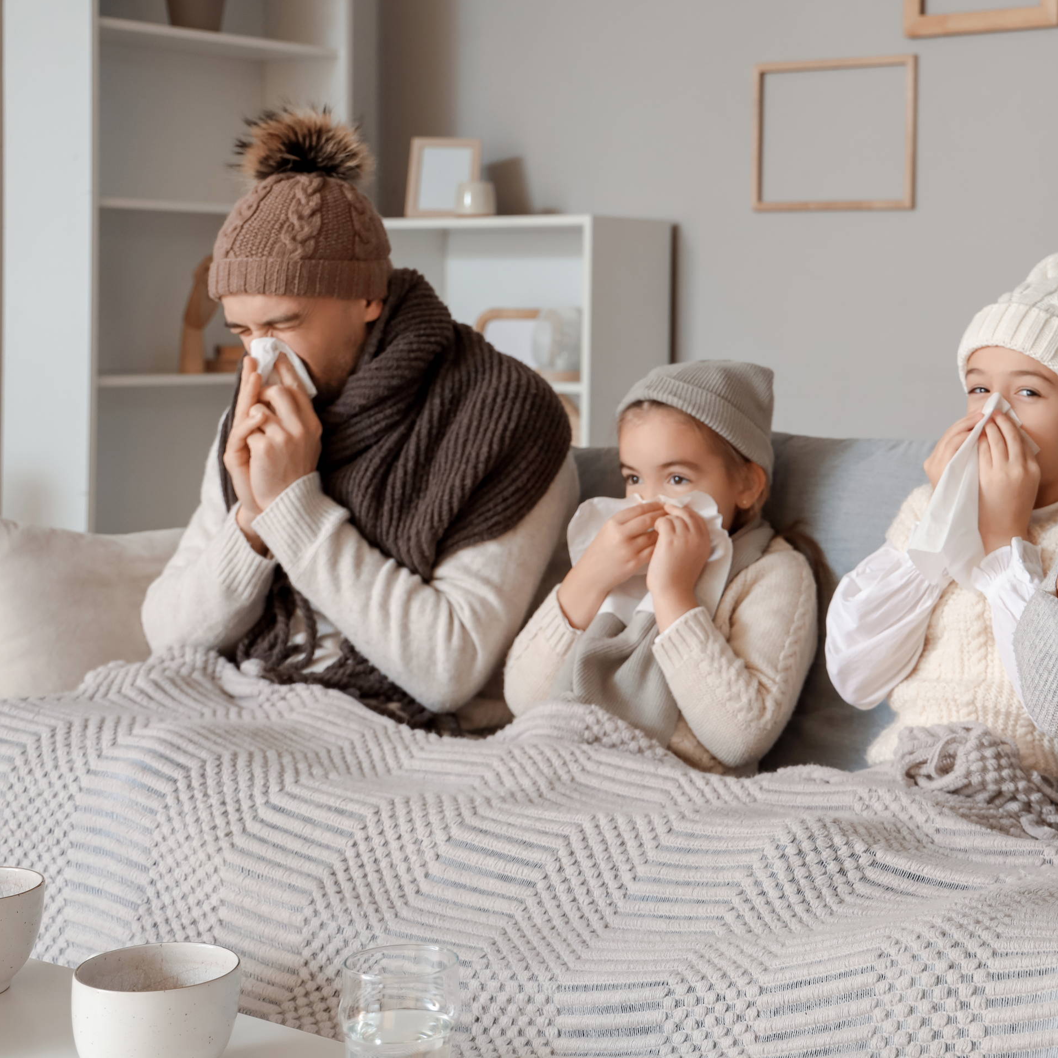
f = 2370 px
object length the white tissue near <957, 509>:
0.7 ft
camera depth of the white tissue near <957, 509>:
8.1 ft
camera depth of the man near <360, 464>:
9.2 ft
